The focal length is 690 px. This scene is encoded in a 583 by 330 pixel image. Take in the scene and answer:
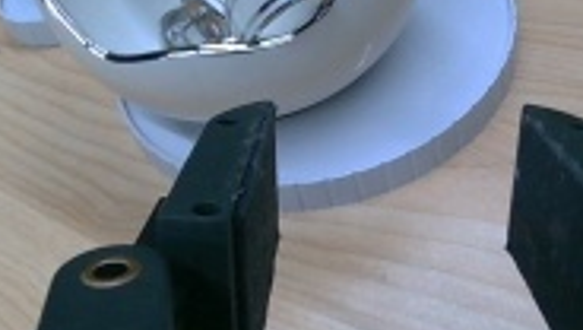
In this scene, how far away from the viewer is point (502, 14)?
0.27m

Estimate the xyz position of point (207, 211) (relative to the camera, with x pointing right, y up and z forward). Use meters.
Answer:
(-0.009, -0.005, 0.080)

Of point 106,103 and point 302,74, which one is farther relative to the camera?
point 106,103

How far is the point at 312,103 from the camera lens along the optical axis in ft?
0.77

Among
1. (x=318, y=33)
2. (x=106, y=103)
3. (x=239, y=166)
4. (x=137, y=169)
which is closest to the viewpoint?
(x=239, y=166)

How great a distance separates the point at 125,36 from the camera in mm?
274

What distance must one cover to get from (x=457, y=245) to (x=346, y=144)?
0.05m

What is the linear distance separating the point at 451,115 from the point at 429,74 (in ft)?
0.08

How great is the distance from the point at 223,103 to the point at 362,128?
0.06 metres

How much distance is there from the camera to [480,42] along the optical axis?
259 mm

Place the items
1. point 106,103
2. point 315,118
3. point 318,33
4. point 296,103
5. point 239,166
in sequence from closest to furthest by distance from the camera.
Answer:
1. point 239,166
2. point 318,33
3. point 296,103
4. point 315,118
5. point 106,103

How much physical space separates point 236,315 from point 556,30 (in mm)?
236

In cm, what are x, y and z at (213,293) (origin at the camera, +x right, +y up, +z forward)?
(-0.8, -1.4, 7.8)

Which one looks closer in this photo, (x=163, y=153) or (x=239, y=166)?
(x=239, y=166)

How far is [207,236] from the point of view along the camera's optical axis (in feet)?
0.25

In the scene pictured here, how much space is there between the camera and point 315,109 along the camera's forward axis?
0.838 feet

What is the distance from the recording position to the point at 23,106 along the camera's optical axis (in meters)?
0.32

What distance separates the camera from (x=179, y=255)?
0.252ft

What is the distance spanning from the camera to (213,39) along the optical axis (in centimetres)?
26.1

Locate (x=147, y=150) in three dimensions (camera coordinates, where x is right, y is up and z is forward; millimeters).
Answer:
(-54, 6, 268)

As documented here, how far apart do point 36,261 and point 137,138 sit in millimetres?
57

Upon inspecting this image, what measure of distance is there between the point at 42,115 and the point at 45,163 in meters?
0.03

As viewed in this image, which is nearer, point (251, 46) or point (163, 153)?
point (251, 46)
